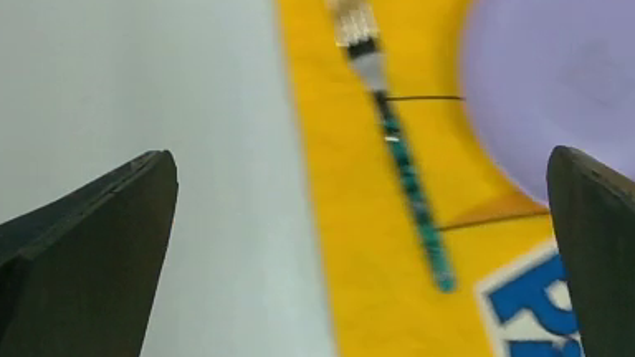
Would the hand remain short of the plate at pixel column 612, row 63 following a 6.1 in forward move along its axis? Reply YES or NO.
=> YES
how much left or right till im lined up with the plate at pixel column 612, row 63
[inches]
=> Should be 6.7 in right.
